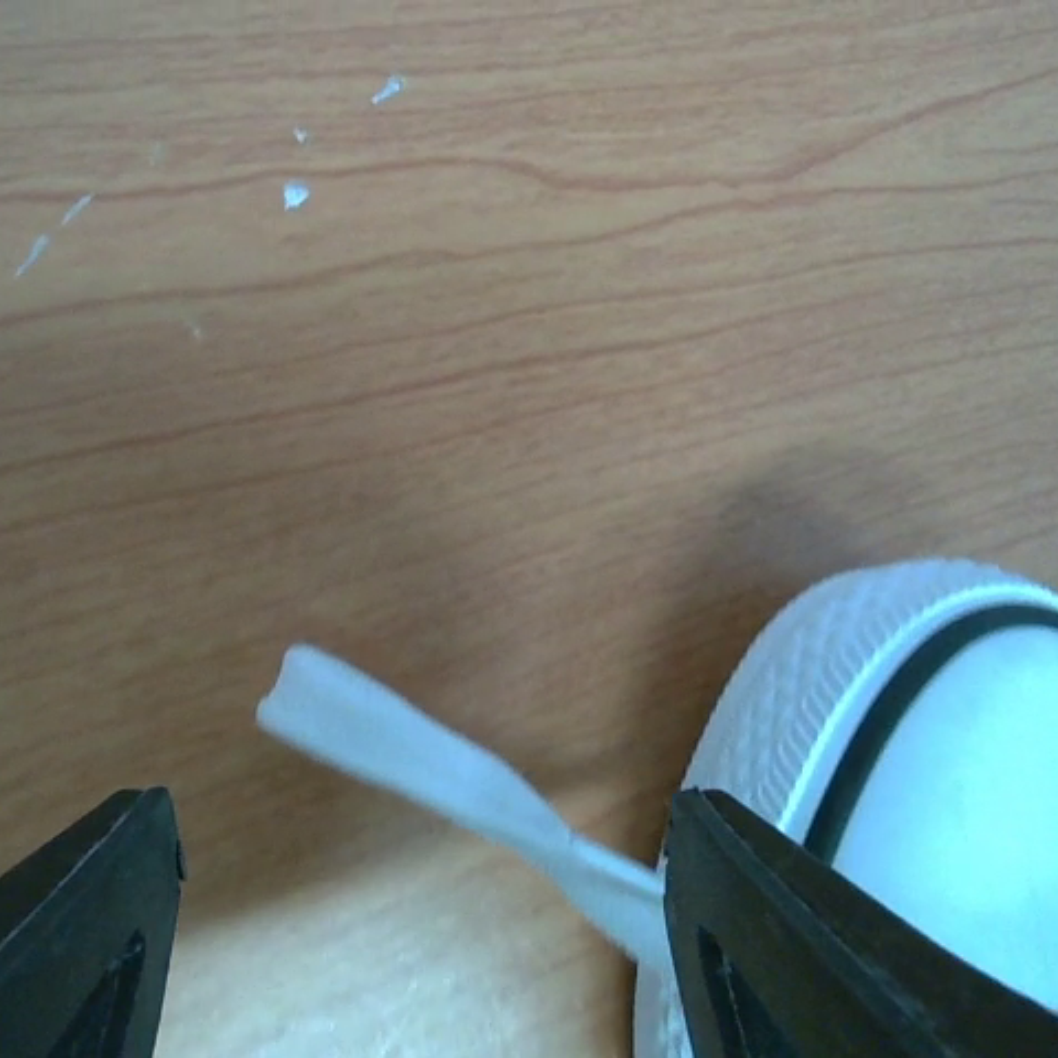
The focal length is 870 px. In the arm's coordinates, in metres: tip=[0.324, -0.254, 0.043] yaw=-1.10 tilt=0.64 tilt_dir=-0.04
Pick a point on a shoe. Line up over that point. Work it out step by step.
Shoe: at (922, 721)
Where the gripper would land: (349, 793)
Gap right in the picture ≈ 0.065 m
Gap up in the picture ≈ 0.012 m
Picture right, in the arm's axes = (cos(yaw), sin(yaw)) = (cos(-1.10), sin(-1.10)) = (0.454, -0.891)
Picture up, in the arm's axes = (-sin(yaw), cos(yaw)) = (0.891, 0.454)
Move = gap right · picture right + gap up · picture up = 0.065 · (0.454, -0.891) + 0.012 · (0.891, 0.454) = (0.040, -0.052) m
Target = tip + move = (0.324, -0.254) + (0.040, -0.052) = (0.364, -0.306) m
Distance to move = √(0.040² + (-0.052)²) = 0.066 m
Already lined up (within 0.02 m)? 0.066 ≥ 0.02, so no
